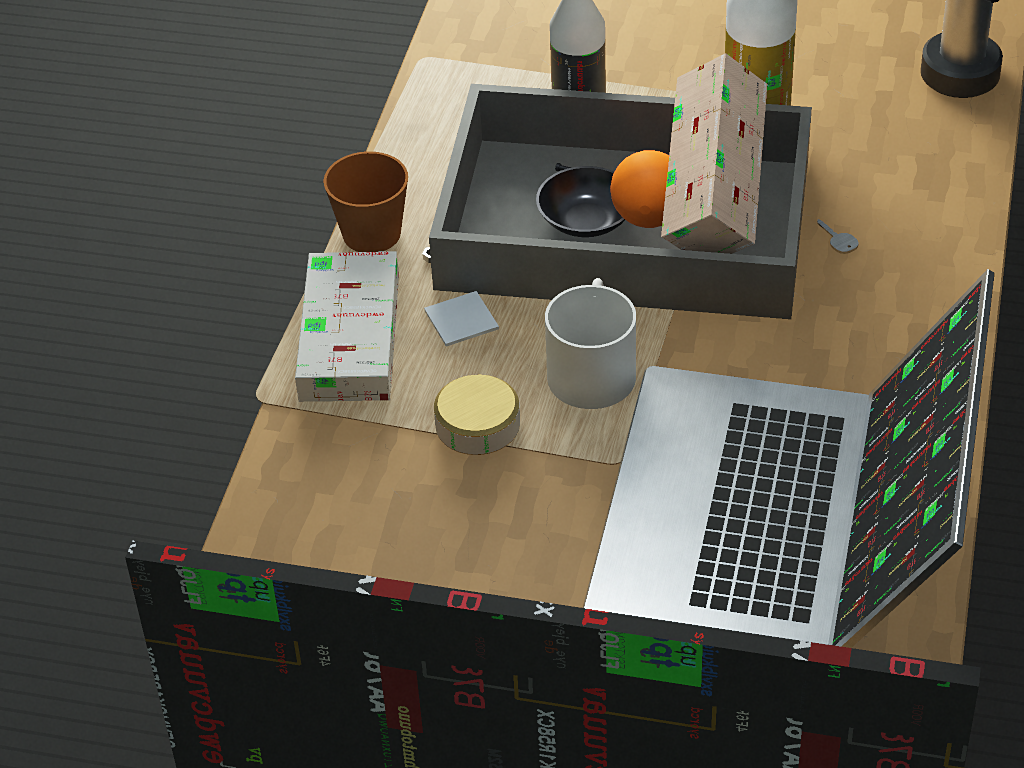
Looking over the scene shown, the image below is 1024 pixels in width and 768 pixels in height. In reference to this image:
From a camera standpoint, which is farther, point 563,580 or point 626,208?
point 626,208

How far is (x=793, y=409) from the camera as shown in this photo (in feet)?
7.445

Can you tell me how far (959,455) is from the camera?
1.979 metres

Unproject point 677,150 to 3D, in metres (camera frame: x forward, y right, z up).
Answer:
(2.389, 0.173, 0.245)

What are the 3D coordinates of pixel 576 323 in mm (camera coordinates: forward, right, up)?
(2330, 66, 62)

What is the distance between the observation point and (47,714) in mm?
2800

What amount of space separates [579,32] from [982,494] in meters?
0.908

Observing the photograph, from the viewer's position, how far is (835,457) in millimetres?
2222

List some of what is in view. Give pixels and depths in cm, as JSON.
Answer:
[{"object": "laptop", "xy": [795, 492], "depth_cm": 219.1}]

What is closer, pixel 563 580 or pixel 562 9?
pixel 563 580

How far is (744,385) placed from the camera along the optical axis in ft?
7.530

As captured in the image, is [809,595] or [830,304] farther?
[830,304]

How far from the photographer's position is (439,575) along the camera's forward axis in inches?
84.79

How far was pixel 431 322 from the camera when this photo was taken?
239.3cm

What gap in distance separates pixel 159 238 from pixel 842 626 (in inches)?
64.99

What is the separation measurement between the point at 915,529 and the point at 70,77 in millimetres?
2104

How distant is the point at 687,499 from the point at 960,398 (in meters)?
0.294

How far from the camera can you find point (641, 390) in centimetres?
229.6
